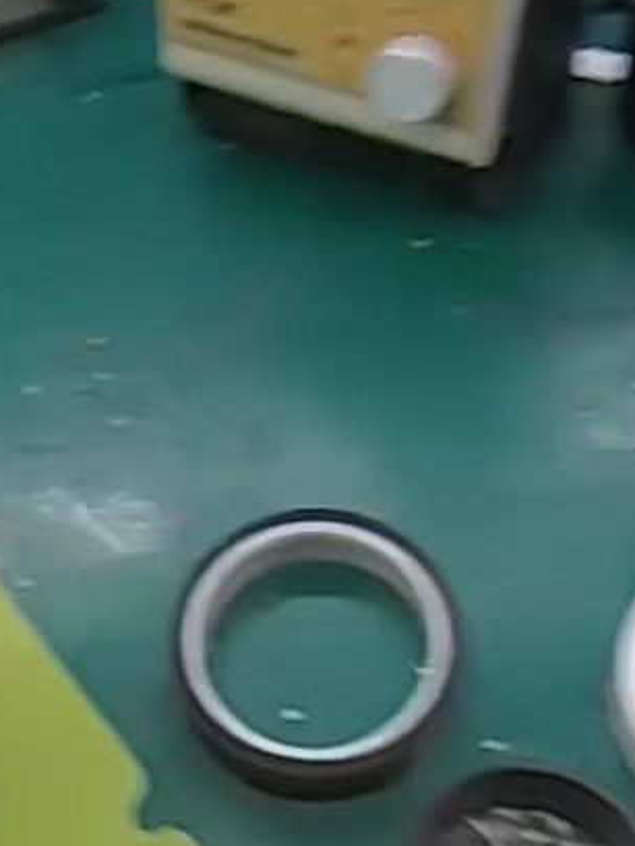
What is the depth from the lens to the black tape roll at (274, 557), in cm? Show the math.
Opposite edges: (172, 652), (458, 652)
Actual span parallel to the image plane ≈ 9.4 cm
Span in the image = 458 - 172 = 286 px
Focal length ≈ 1370 px
Depth = focal length * actual span / span in the image = 1370 * 9.4 / 286 = 45.0 cm
